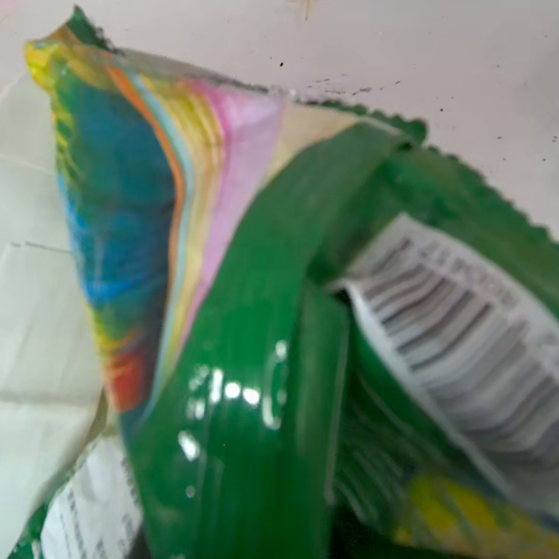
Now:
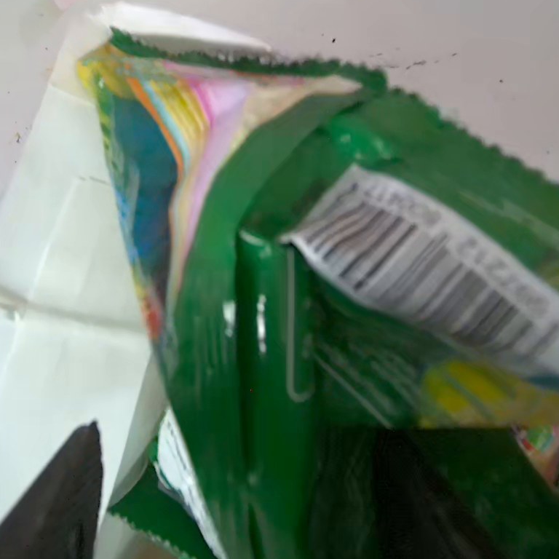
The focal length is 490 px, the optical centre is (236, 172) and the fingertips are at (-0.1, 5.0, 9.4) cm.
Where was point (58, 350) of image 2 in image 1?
out of view
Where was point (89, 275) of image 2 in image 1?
[23, 346]
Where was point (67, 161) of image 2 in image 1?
out of view
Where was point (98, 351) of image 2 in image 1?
[33, 430]
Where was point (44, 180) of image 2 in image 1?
out of view
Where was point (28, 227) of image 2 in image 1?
out of view
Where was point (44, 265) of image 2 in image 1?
out of view
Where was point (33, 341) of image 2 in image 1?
out of view
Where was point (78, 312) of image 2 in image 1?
[10, 390]
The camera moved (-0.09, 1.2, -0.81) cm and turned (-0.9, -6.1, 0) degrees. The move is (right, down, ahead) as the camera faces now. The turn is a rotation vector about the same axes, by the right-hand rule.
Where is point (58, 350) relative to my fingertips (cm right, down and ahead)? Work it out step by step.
Match in image 1: out of view, so can't triangulate
Depth by eye ≈ 13.2 cm
Right of the camera ≈ -4.8 cm
Down from the camera ≈ 4.5 cm
Offset = (right, down, depth) - fingertips = (-4.8, 4.5, 13.2) - (-0.1, 5.0, 9.4) = (-4.7, -0.5, 3.8) cm
Between the fingers? no
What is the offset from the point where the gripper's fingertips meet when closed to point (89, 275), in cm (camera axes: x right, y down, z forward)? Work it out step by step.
Match in image 1: (23, 346)
Lens distortion: small
Corrected for the turn = (23, 346) rotated by (0.9, 6.1, 0) degrees = (83, 331)
Parallax in y = 331 - 275 = 56 px
Pixels from centre = 331 - 172 = 159 px
Depth = (focal length · move down - pixels from centre · move ahead) / parallax = (490 · 1.2 - 159 · (-0.81)) / 56 = (588 - (-128.79)) / 56 = 716.79 / 56 = 12.8 cm
Right of the camera ≈ -3.8 cm
Down from the camera ≈ 2.5 cm
Offset = (right, down, depth) - fingertips = (-3.8, 2.5, 12.8) - (-0.1, 5.0, 9.4) = (-3.7, -2.5, 3.4) cm
Between the fingers? no
